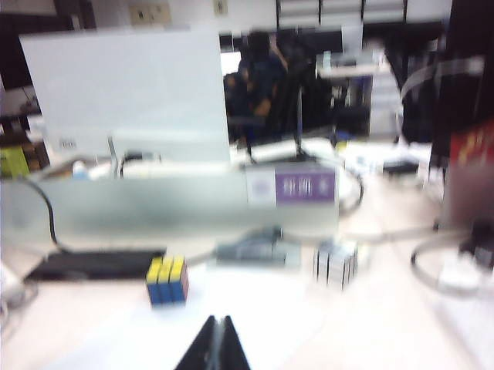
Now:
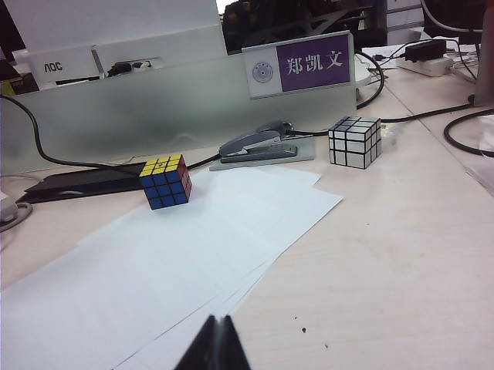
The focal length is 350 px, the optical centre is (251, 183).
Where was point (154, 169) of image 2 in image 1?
[159, 274]
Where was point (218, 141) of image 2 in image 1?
[214, 234]
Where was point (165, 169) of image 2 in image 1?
[169, 276]
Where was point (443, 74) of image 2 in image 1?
[415, 190]
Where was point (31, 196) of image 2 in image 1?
[36, 276]
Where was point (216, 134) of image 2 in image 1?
[214, 229]
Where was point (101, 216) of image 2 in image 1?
[104, 309]
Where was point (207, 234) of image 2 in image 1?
hidden
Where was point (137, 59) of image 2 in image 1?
[148, 149]
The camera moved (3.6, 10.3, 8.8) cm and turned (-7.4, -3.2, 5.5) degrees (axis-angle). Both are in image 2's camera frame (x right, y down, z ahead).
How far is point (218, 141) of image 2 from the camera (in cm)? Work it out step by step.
Match in image 1: (214, 234)
Lens distortion: small
Without the rotation = (214, 234) rotated by (7.4, 3.2, -5.5) degrees = (237, 191)
Shift in y = 191 - 141 = 50 px
Pixels from centre = 191 - 183 = 8 px
Depth = (focal length · move down - pixels from centre · move ahead) / shift = (350 · 10.3 - 8 · 8.8) / 50 = (3605 - 70.4) / 50 = 3534.6 / 50 = 70.7 cm
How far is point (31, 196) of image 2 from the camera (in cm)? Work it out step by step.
Match in image 1: (36, 276)
Lens distortion: small
Without the rotation = (36, 276) rotated by (7.4, 3.2, -5.5) degrees = (75, 245)
Shift in y = 245 - 196 = 49 px
Pixels from centre = 245 - 183 = 62 px
Depth = (focal length · move down - pixels from centre · move ahead) / shift = (350 · 10.3 - 62 · 8.8) / 49 = (3605 - 545.6) / 49 = 3059.4 / 49 = 62.4 cm
